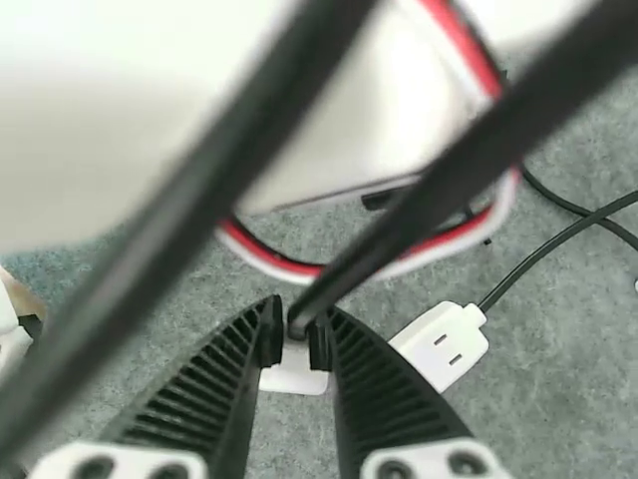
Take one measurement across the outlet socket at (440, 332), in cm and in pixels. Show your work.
Actual span ≈ 3.3 cm
Edges: (424, 313), (470, 368)
Apparent span = sqrt((470 - 424)^2 + (368 - 313)^2) = 72 px
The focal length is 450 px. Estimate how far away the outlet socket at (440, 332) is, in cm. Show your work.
Depth = focal length * actual span / apparent span = 450 * 3.3 / 72 = 20.6 cm
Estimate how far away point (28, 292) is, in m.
0.216
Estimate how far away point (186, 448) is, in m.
0.080
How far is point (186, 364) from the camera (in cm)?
9.8
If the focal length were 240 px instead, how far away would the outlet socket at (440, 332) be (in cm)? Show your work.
Depth = focal length * actual span / apparent span = 240 * 3.3 / 72 = 11.0 cm
